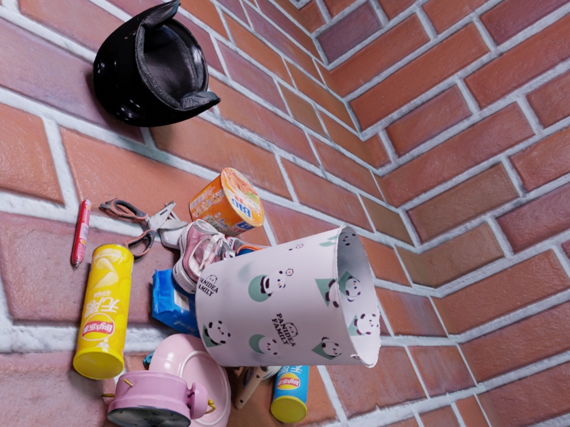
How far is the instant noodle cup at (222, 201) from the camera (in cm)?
138.4
